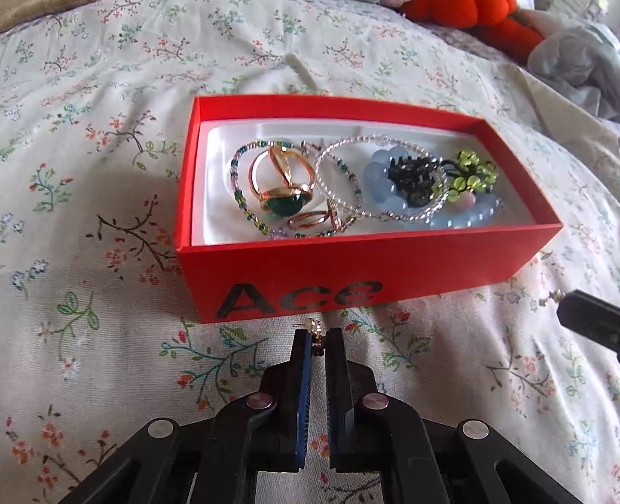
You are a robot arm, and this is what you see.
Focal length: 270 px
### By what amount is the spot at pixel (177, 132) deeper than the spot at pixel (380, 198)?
Roughly 0.054m.

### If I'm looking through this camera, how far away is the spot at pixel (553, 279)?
Roughly 0.188m.

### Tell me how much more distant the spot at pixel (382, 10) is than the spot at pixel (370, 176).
Roughly 0.385m.

